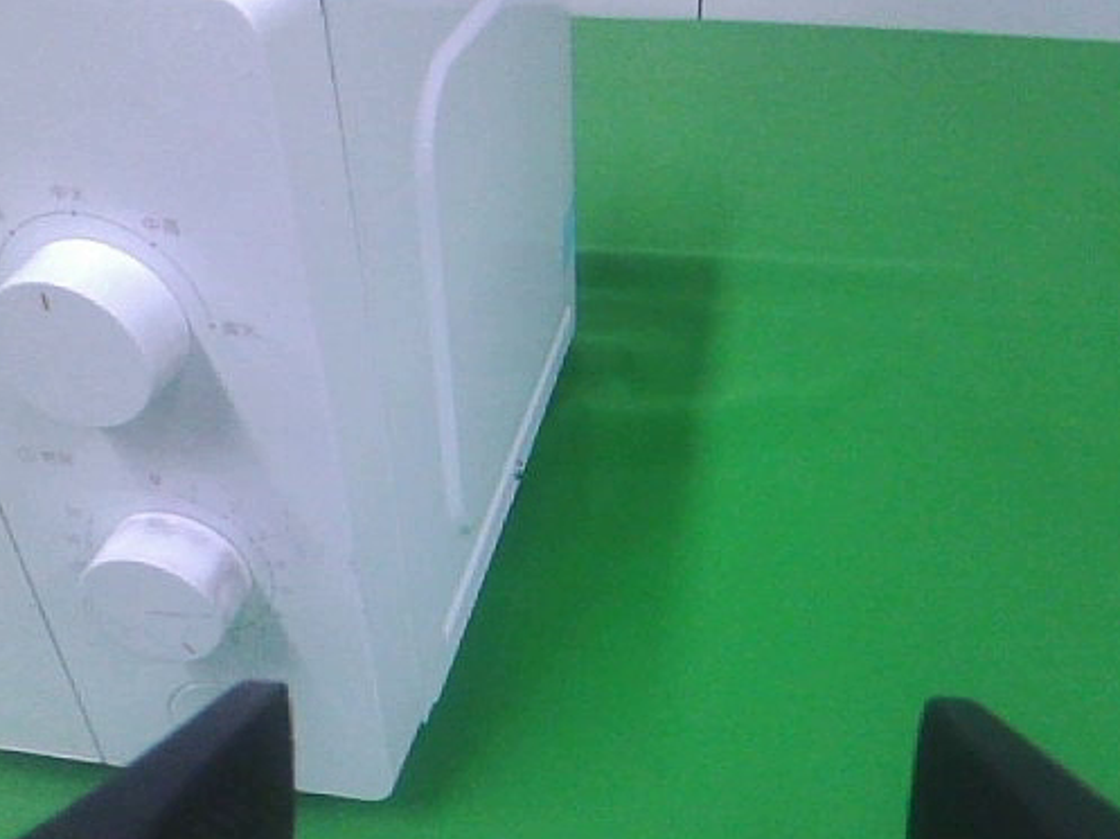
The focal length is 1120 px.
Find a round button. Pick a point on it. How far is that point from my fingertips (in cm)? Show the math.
Where the fingertips would meet: pixel (615, 768), depth ≈ 12.0 cm
Round button: pixel (84, 330), depth ≈ 23.1 cm
Forward = object depth - fingertip depth = 23.1 - 12.0 = 11.1 cm
Right of the fingertips ≈ -10.8 cm
Down from the fingertips ≈ -6.1 cm
Total distance = sqrt(forward^2 + right^2 + down^2) = sqrt(11.1^2 + (-10.8)^2 + (-6.1)^2) = 16.6 cm
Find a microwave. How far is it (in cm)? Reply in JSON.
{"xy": [235, 228], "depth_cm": 23.0}
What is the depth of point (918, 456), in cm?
50.6
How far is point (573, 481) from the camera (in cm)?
49.1
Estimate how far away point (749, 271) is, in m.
0.638
